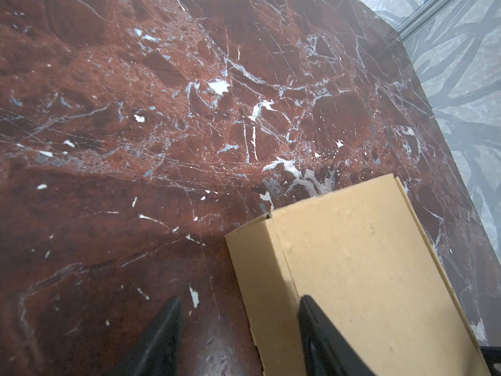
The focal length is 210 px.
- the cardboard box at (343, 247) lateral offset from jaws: Right 6.0 cm
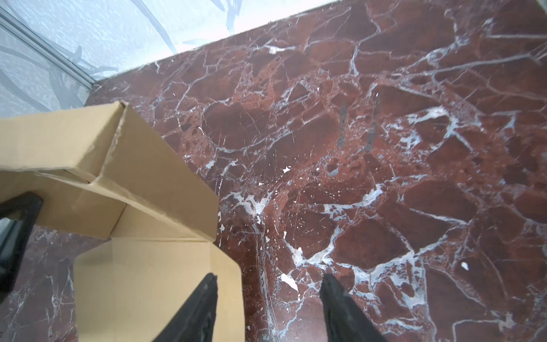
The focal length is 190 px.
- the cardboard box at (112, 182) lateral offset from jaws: Left 8.7 cm
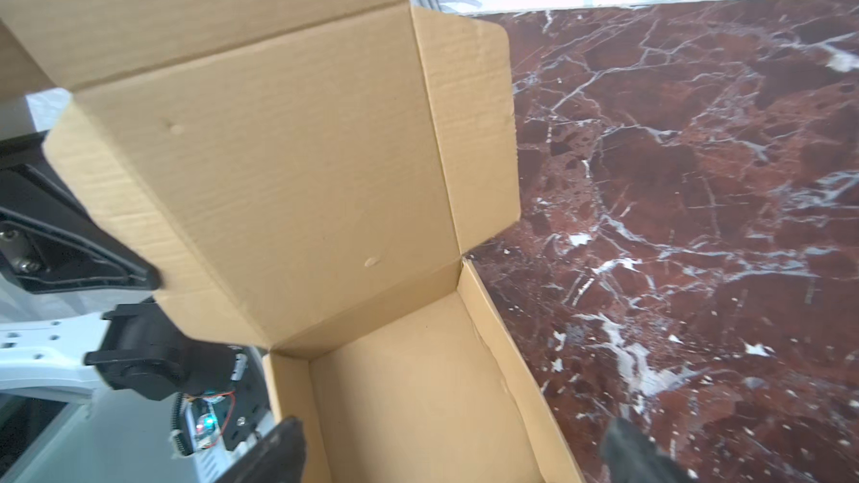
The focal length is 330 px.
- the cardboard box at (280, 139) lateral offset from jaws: Left 7.5 cm
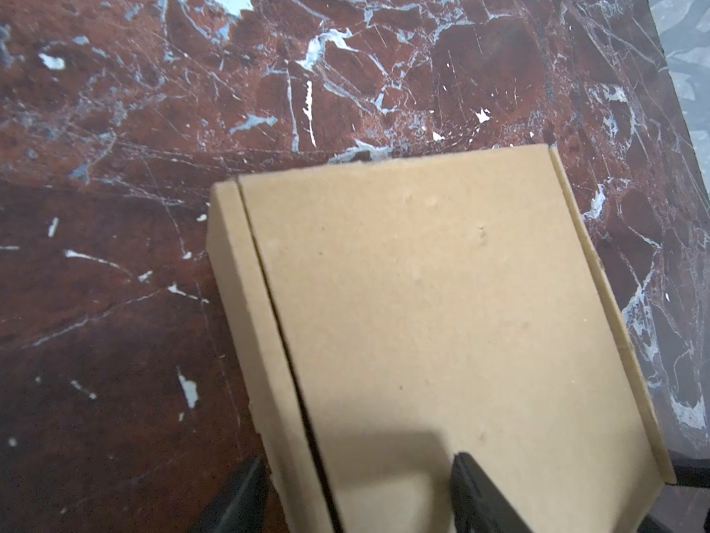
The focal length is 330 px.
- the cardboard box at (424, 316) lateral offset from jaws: Right 2.1 cm
